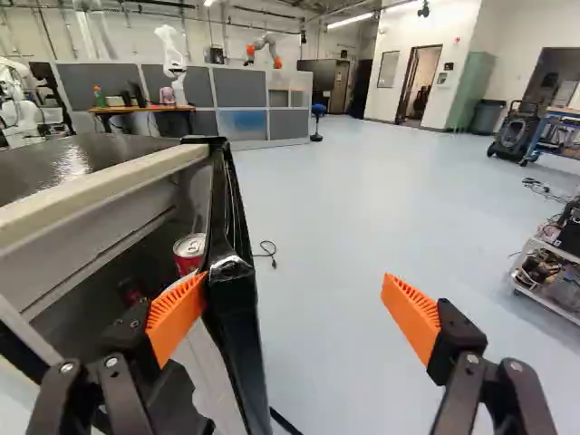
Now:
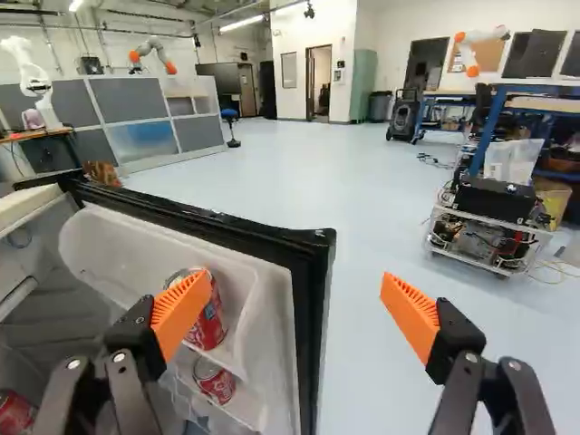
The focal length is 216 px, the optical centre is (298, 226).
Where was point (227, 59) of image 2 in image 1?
[327, 56]
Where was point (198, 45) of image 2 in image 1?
[304, 42]
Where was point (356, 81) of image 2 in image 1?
[463, 86]
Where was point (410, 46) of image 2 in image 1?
[540, 53]
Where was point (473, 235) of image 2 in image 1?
[572, 282]
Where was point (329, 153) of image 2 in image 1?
[412, 161]
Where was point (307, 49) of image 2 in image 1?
[413, 48]
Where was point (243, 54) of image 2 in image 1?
[343, 52]
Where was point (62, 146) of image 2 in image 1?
[184, 120]
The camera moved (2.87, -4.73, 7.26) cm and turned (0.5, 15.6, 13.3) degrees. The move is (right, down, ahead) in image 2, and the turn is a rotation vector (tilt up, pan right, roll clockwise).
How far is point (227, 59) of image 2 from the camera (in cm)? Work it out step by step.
Match in image 1: (327, 56)
Lens distortion: small
Corrected for the turn = (327, 56) rotated by (-0.5, -15.6, -13.3) degrees = (228, 59)
Shift in x = 228 - 227 = 1 px, too small to triangulate
Depth ~ 822.7 cm
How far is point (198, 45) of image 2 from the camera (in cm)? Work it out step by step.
Match in image 1: (304, 42)
Lens distortion: small
Corrected for the turn = (304, 42) rotated by (-0.5, -15.6, -13.3) degrees = (199, 45)
Shift in x = 199 - 198 = 1 px, too small to triangulate
Depth ~ 739.2 cm
